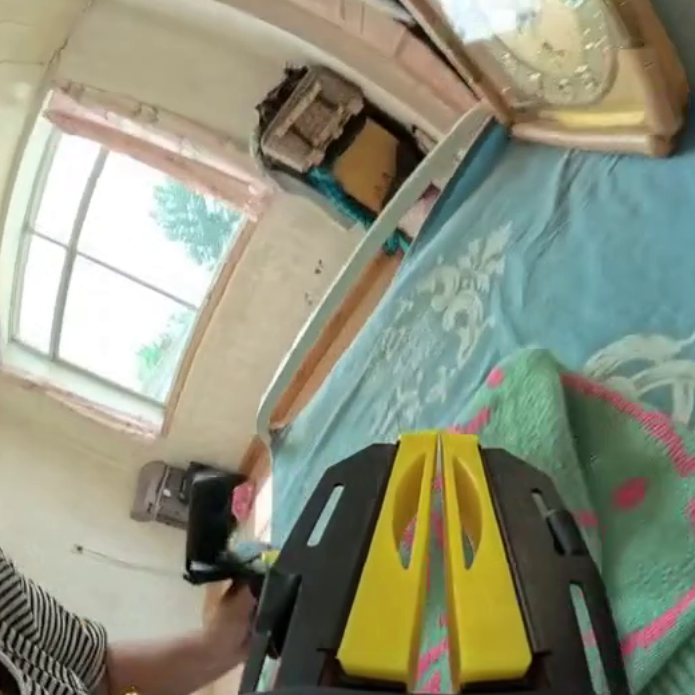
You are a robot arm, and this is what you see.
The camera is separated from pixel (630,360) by 7.8 in.
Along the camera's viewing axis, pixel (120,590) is 104.0 in out.
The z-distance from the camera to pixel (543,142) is 16.9 in.
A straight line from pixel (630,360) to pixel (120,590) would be 154.7 in long.
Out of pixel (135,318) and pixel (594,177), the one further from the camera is pixel (135,318).
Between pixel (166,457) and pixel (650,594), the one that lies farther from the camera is pixel (166,457).
